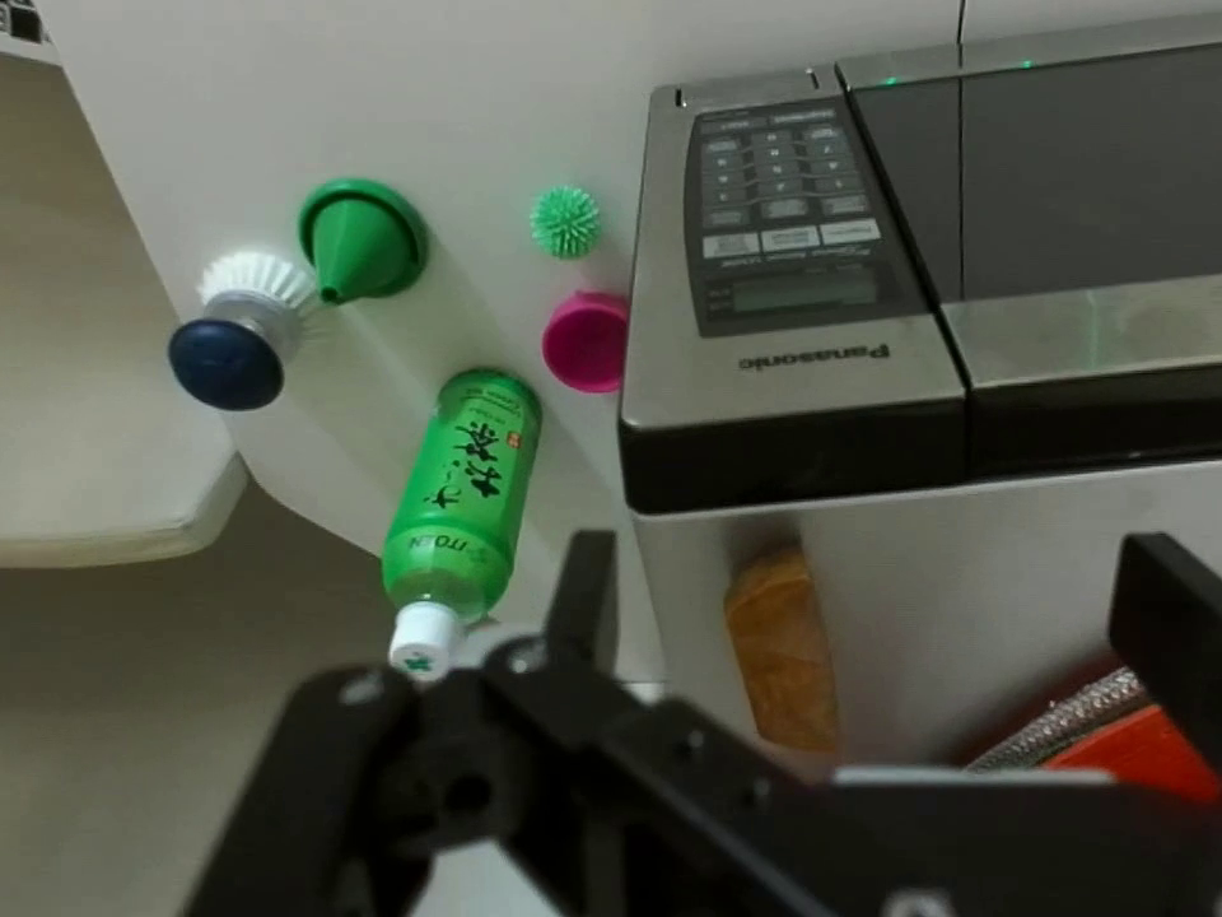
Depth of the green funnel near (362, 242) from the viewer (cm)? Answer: 49.7cm
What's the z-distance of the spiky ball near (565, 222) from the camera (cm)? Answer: 50.0cm
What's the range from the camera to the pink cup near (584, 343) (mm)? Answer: 541mm
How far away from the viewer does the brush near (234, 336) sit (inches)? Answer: 19.5in
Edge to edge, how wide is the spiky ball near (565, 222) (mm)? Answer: 37mm
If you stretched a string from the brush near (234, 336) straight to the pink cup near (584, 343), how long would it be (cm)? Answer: 18.6cm
